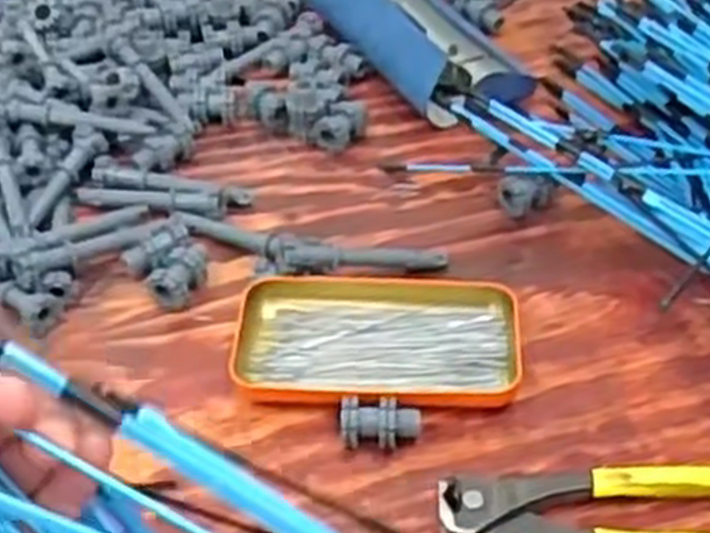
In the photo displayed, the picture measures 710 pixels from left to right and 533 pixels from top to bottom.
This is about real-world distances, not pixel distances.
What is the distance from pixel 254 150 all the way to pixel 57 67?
0.149 metres

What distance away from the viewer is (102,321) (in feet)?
1.961

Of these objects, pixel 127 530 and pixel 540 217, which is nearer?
pixel 127 530

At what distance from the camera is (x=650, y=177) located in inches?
26.14

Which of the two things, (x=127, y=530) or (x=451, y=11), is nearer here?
(x=127, y=530)

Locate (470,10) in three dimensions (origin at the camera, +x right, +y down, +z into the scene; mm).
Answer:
(85, -188, 790)

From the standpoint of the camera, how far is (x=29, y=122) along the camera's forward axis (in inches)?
26.82

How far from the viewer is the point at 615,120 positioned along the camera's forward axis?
2.323ft

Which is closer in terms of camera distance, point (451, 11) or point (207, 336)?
point (207, 336)

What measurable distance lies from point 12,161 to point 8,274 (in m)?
0.098

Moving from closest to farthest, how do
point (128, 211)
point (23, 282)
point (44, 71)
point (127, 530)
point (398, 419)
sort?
point (127, 530)
point (398, 419)
point (23, 282)
point (128, 211)
point (44, 71)

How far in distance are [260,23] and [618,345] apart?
1.222ft

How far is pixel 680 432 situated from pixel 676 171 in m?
0.194

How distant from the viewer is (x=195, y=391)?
554 mm

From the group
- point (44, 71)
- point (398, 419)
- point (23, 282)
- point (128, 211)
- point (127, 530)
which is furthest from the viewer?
point (44, 71)

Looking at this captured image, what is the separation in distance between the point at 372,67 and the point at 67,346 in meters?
0.298

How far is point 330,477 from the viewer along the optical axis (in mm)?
513

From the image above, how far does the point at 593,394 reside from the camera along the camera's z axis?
541mm

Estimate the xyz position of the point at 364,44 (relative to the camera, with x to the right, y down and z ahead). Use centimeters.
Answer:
(0.7, -15.4, 74.6)

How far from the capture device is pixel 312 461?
51.7 centimetres

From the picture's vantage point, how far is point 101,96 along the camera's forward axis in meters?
0.695

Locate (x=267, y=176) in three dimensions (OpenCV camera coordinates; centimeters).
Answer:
(-5.5, -5.7, 68.0)

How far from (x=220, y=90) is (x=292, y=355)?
23.6cm
